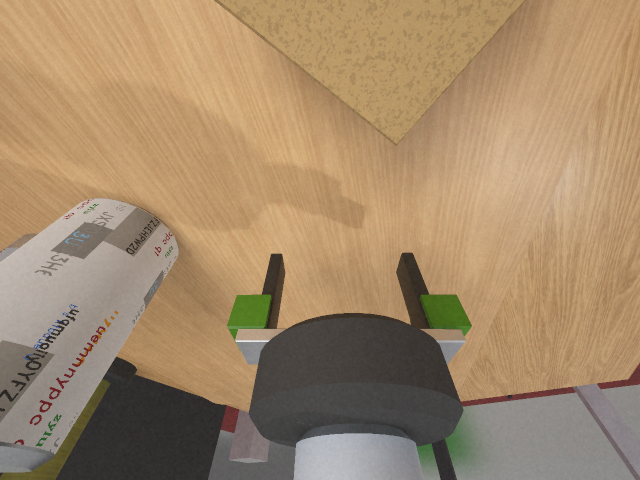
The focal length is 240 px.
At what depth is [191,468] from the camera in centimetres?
58.7

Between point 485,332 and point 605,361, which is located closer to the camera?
point 485,332

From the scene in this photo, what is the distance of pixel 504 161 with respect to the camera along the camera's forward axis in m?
0.14

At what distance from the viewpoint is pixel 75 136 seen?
5.03 inches

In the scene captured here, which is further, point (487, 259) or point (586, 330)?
point (586, 330)

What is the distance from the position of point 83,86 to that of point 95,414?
653mm

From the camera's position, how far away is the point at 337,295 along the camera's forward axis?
0.22 metres

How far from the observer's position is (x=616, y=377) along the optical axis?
0.35 metres

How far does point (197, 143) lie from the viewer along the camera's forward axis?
0.13 m

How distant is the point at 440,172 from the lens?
0.14 metres

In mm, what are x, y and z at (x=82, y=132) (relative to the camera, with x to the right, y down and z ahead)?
(-125, -56, 126)

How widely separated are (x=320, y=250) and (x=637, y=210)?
21.0cm

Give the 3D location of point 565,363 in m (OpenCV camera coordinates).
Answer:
(0.329, 0.165, 0.322)

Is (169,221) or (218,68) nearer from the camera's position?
(218,68)

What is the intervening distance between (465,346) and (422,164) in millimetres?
256

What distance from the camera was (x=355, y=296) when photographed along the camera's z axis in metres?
0.22

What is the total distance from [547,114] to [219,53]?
0.16 meters

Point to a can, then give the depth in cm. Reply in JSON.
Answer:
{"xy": [71, 318], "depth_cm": 10.5}
